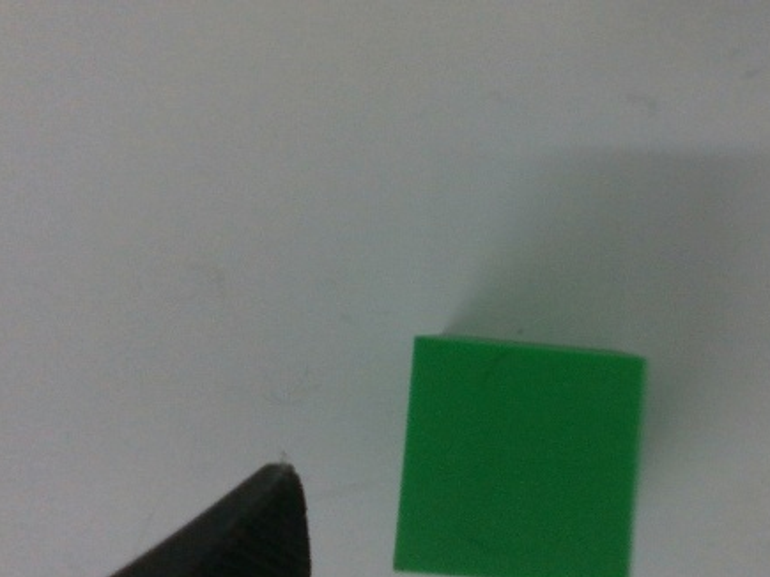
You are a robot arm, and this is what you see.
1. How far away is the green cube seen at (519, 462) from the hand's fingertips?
Roughly 4.6 cm.
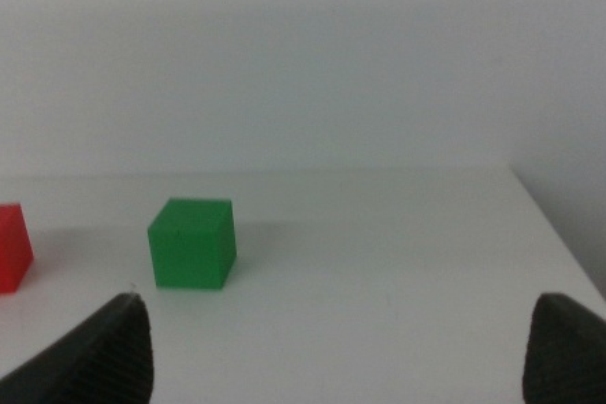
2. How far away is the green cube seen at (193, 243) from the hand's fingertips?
Roughly 33.8 cm.
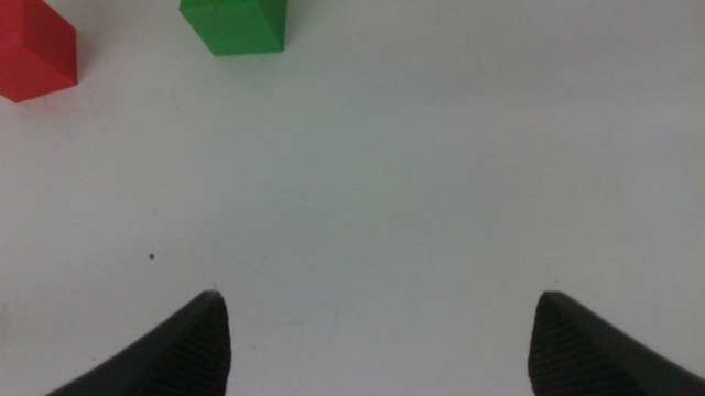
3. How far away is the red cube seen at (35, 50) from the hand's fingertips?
Roughly 32.8 cm.
